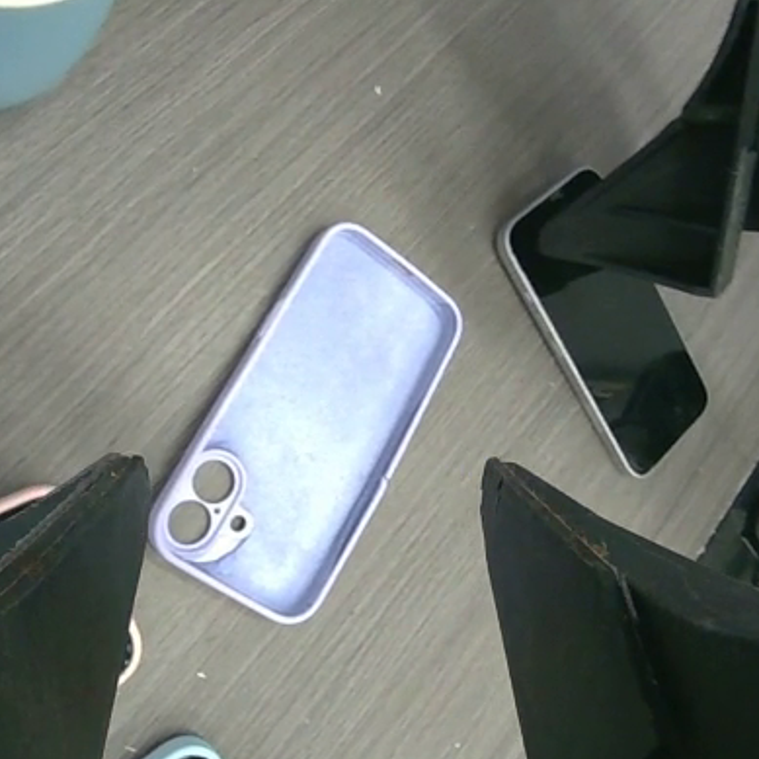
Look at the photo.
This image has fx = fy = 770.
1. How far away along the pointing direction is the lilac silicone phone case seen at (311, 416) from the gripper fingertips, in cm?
10.5
